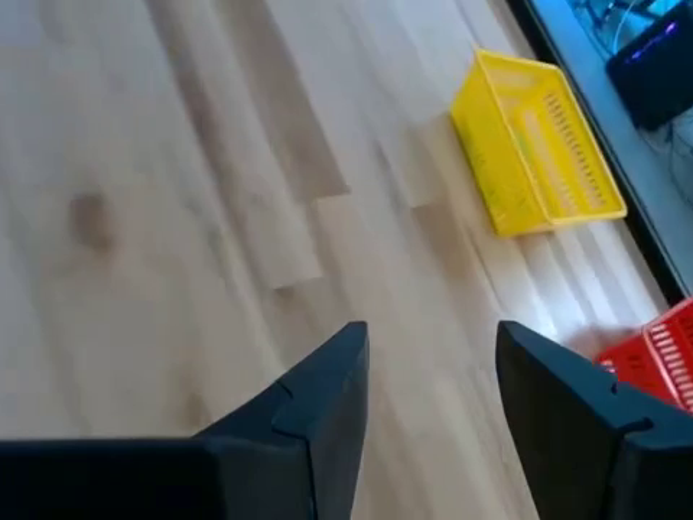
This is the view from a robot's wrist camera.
Please tell me the depth of the spot at pixel [643, 304] as seen from the camera. Reply in plain English.
Answer:
Maybe 17.1 inches.
Give me the depth of the spot at pixel [571, 188]. Reply in plain English.
Answer:
About 16.0 inches.
Is the spot at pixel [158, 58] nearer to the point the photo was taken from than the spot at pixel [677, 188]? Reply YES or NO.
Answer:
YES
